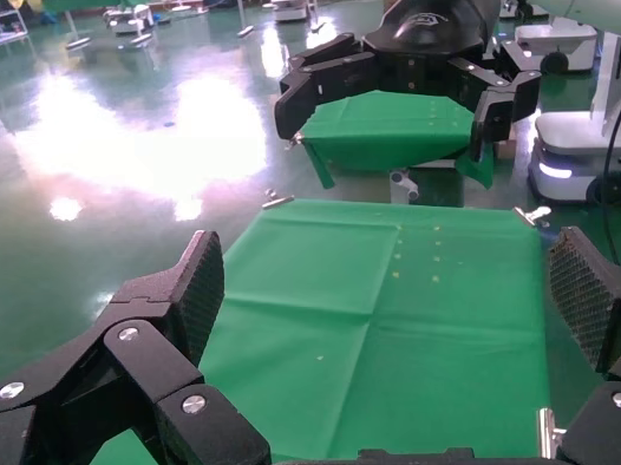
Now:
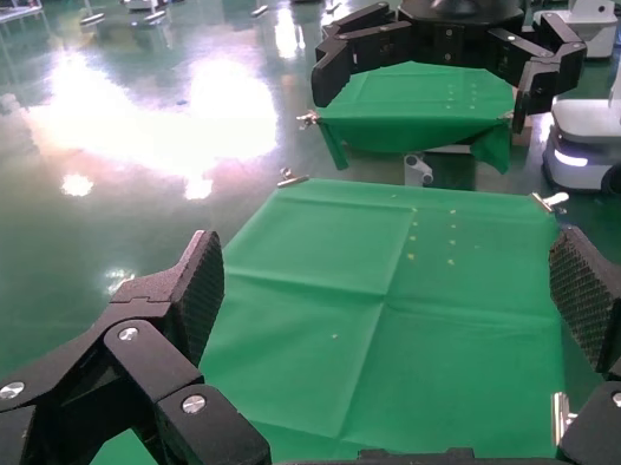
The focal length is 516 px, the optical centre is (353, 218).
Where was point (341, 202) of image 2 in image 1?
[327, 222]
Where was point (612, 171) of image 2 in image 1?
[596, 182]
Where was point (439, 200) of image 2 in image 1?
[424, 216]
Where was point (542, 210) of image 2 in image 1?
[525, 224]
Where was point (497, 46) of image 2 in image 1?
[457, 75]
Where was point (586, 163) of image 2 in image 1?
[570, 174]
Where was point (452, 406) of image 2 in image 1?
[439, 424]
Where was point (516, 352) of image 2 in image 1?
[502, 367]
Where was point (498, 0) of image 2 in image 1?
[459, 29]
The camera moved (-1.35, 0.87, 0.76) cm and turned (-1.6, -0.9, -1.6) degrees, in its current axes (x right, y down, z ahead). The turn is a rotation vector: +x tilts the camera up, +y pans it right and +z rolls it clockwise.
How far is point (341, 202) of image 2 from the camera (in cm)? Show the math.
In image 1: (327, 222)
Lens distortion: small
Corrected for the turn = (327, 222) rotated by (1.6, 0.9, 1.6) degrees = (335, 207)
Shift in x = 335 − 341 = -6 px, too small to triangulate
Estimated depth ≈ 102.4 cm
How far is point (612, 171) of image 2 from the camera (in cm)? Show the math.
In image 1: (596, 182)
Lens distortion: small
Corrected for the turn = (596, 182) rotated by (1.6, 0.9, 1.6) degrees = (608, 174)
Shift in x = 608 − 612 = -4 px, too small to triangulate
Estimated depth ≈ 181.4 cm
